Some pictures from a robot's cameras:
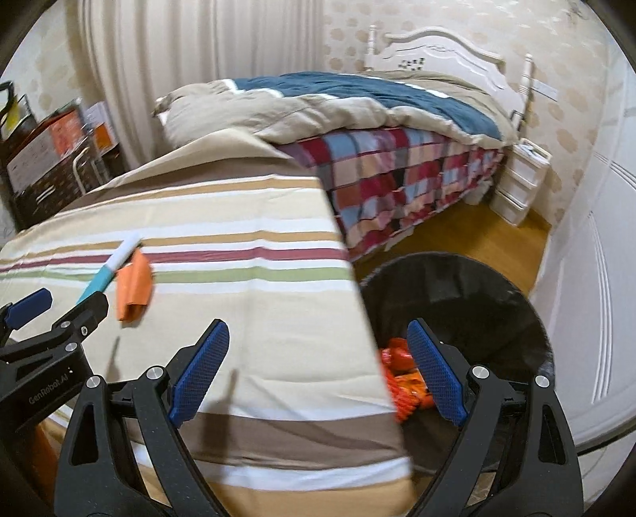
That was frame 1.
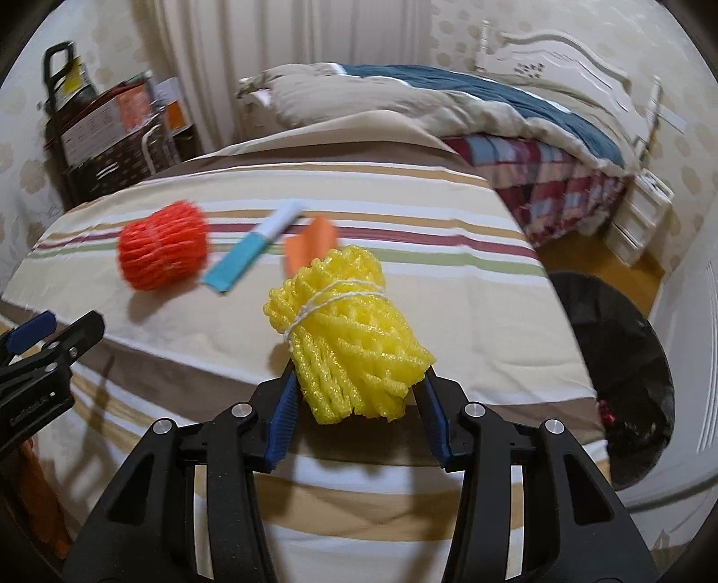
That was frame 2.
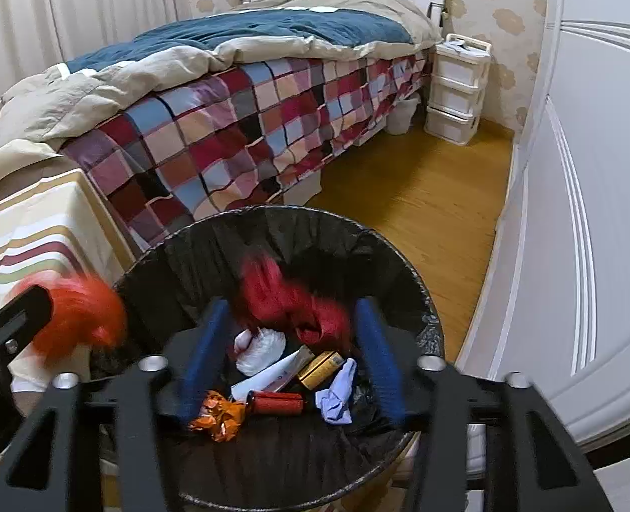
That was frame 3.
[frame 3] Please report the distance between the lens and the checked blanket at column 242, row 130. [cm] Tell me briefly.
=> About 59.2 cm.
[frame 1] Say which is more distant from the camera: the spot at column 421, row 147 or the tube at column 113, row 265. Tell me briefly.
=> The spot at column 421, row 147 is more distant.
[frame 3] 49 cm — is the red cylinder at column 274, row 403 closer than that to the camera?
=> yes
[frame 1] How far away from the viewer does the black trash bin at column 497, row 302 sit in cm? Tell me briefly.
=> The camera is 26.6 cm from the black trash bin at column 497, row 302.
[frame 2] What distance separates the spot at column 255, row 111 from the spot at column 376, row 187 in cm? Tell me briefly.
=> Somewhere around 126.7 cm.
